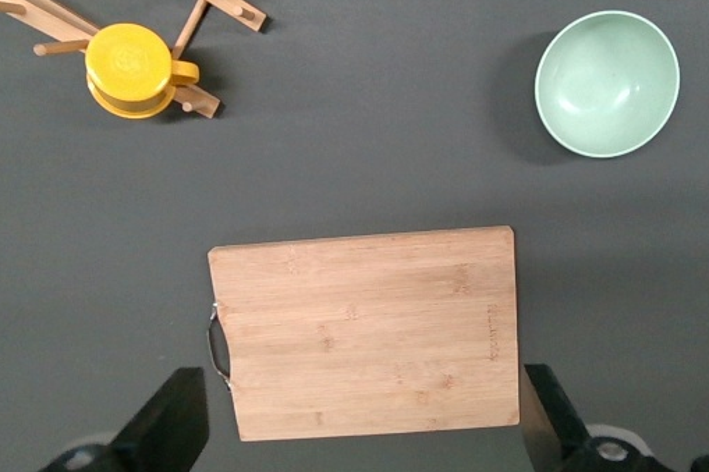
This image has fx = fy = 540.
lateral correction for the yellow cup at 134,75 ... left
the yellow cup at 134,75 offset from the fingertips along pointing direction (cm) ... 30
